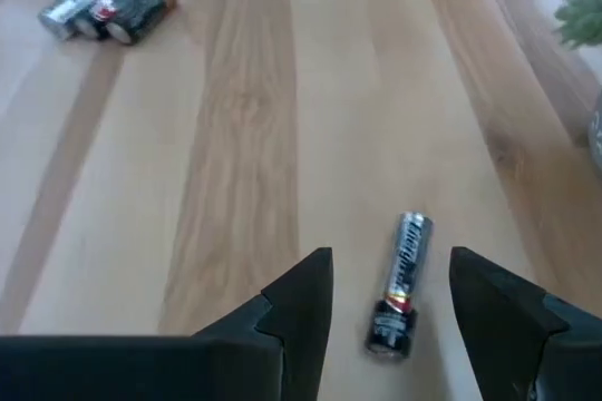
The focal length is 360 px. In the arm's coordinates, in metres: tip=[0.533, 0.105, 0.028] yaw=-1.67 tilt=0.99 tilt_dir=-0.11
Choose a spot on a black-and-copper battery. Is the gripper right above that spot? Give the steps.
Black-and-copper battery: at (388, 341)
Where the gripper would land: (385, 280)
Gap right in the image ~ 0.000 m
Gap up in the image ~ -0.019 m
Image right, in the arm's axes = (cos(yaw), sin(yaw)) = (cos(-1.67), sin(-1.67)) = (-0.099, -0.995)
Image up, in the arm's axes = (-sin(yaw), cos(yaw)) = (0.995, -0.099)
Move = gap right * image right + gap up * image up = 0.000 * (-0.099, -0.995) + (-0.019) * (0.995, -0.099) = (-0.019, 0.002) m
Goal = tip + move = (0.533, 0.105) + (-0.019, 0.002) = (0.514, 0.107) m
Distance to move = sqrt((-0.019)**2 + 0.002**2) = 0.019 m
Lined up (within 0.02 m)? 0.019 < 0.02, so yes
